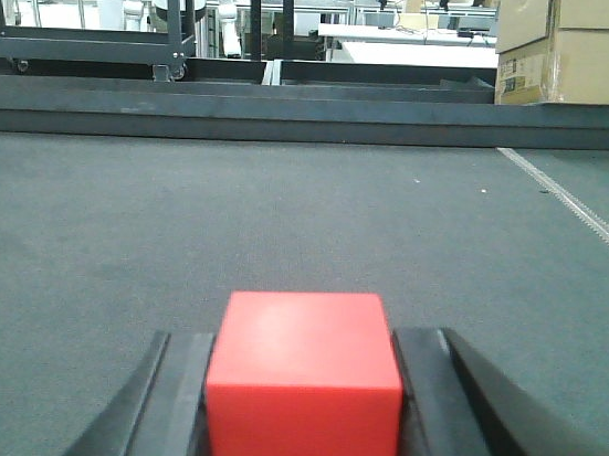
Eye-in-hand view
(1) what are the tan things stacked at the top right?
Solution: They look like cardboard boxes.
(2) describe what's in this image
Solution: A wrist or gripper camera looks across a dark grey mat, with a red block in front between dark gripper fingers and a dark metal frame, cardboard boxes and lab-like equipment behind.
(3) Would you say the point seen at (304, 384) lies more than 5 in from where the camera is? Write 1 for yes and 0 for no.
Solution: 0
